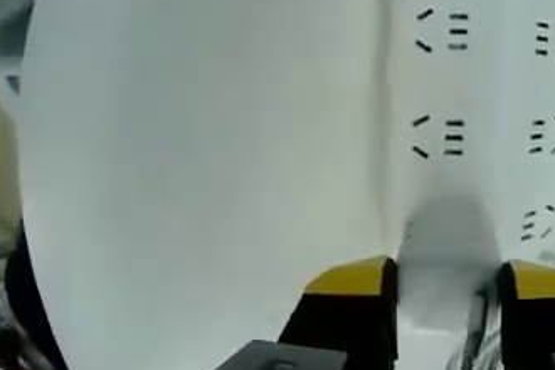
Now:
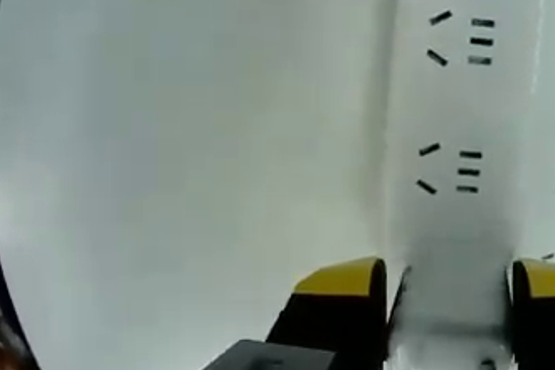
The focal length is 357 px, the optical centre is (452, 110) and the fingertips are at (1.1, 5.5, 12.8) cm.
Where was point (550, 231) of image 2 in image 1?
[529, 191]
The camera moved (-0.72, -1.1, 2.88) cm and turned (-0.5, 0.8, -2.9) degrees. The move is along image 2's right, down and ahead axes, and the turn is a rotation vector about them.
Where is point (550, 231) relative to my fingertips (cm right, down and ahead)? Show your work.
In image 1: (529, 191)
Lens distortion: too large to triangulate
Depth ~ 13.6 cm
Right of the camera ~ 4.0 cm
Down from the camera ~ 4.9 cm
Offset = (right, down, depth) - fingertips = (4.0, 4.9, 13.6) - (1.1, 5.5, 12.8) = (2.9, -0.6, 0.8) cm
Between the fingers? maybe
